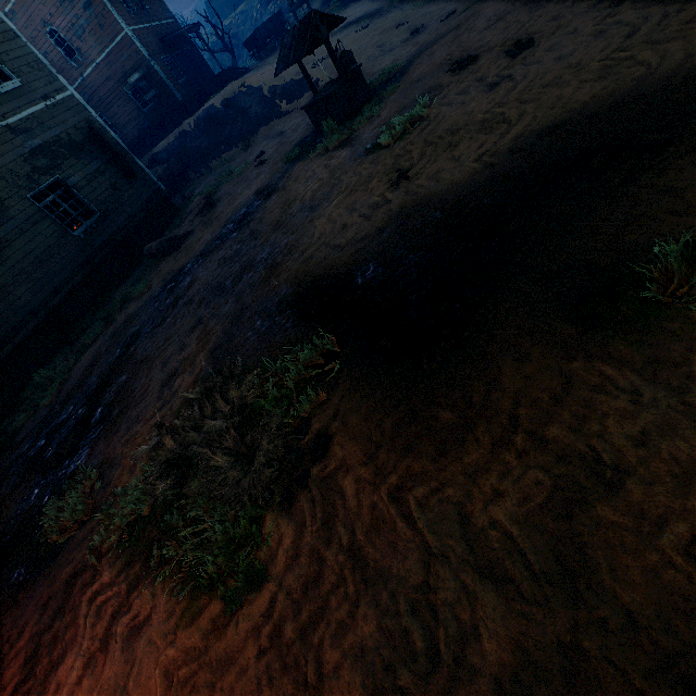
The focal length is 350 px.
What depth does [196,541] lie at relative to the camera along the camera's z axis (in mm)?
2793

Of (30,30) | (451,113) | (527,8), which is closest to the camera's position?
(451,113)

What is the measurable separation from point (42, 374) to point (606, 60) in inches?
511

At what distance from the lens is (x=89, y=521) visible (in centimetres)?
399

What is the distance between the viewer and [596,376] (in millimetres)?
2064

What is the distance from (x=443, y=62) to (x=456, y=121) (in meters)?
3.93

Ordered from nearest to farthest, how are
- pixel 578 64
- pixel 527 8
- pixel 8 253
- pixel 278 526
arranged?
pixel 278 526
pixel 578 64
pixel 527 8
pixel 8 253

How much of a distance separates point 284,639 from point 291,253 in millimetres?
4793

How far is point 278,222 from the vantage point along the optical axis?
23.9ft

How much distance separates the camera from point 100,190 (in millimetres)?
12609

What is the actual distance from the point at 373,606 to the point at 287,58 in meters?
11.7

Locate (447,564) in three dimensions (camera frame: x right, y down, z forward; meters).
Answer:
(0.54, 1.17, 1.88)

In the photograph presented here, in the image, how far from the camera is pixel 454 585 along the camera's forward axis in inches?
71.1

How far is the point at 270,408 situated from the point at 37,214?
12559 mm

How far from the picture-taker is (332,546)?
228 cm

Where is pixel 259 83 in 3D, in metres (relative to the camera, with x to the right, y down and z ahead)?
(-4.47, -13.36, 17.56)

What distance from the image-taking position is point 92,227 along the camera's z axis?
1211 cm

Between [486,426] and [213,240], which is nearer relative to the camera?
[486,426]

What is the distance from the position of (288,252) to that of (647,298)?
4.69 meters

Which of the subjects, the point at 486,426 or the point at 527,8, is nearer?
the point at 486,426

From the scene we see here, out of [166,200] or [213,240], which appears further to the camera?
[166,200]

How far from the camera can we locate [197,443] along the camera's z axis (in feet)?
10.7

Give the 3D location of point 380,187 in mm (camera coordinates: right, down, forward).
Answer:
(498, -2488, 5398)
